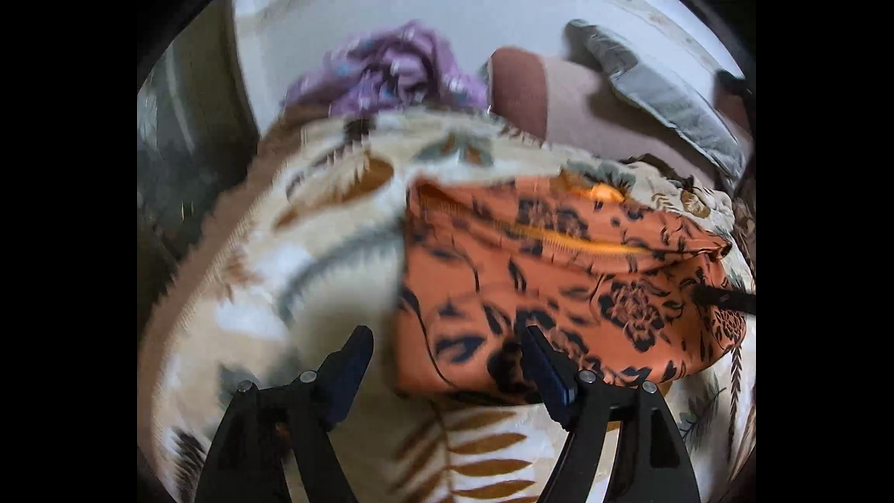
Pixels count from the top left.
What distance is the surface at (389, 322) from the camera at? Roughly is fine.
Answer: The surface at (389, 322) appears at a camera distance of 0.18 m.
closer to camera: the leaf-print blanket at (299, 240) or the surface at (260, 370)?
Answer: Comparing how far the leaf-print blanket at (299, 240) and the surface at (260, 370) are from the camera, the nearer is the surface at (260, 370).
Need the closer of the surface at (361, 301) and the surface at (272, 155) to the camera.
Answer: Between the surface at (361, 301) and the surface at (272, 155), the one that comes first in depth is the surface at (361, 301).
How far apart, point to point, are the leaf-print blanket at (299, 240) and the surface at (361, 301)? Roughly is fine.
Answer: The distance of the leaf-print blanket at (299, 240) from the surface at (361, 301) is about 0.12 m.
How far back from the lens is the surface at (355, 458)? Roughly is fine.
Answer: From where the picture was taken, the surface at (355, 458) is about 0.11 m away.
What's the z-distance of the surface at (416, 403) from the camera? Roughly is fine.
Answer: The scene depth at the surface at (416, 403) is 0.14 m.
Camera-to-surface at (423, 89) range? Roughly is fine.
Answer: In this image, the depth of the surface at (423, 89) is roughly 0.36 m.
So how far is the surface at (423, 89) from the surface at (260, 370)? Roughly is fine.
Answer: As the crow flies, the surface at (423, 89) to the surface at (260, 370) is 0.49 m.
